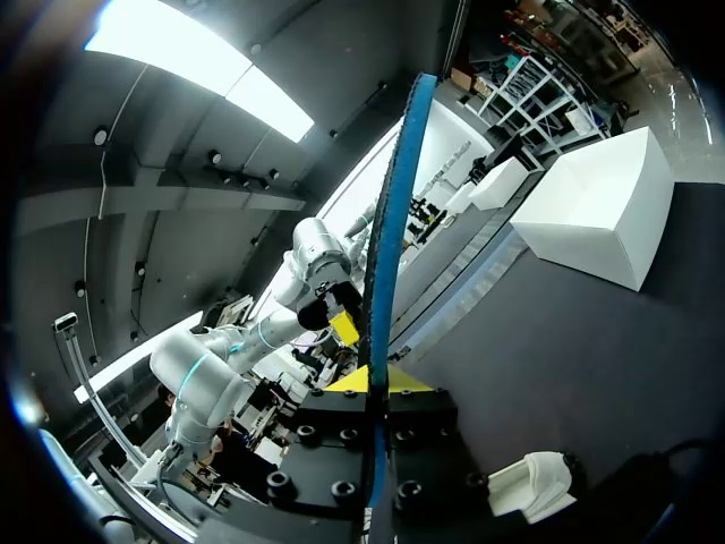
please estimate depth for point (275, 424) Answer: 401 centimetres
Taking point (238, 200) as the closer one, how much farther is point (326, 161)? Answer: 172 centimetres
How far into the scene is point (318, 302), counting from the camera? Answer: 37 centimetres
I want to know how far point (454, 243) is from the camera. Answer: 154 centimetres
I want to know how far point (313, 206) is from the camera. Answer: 459 centimetres
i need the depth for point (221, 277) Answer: 428 centimetres
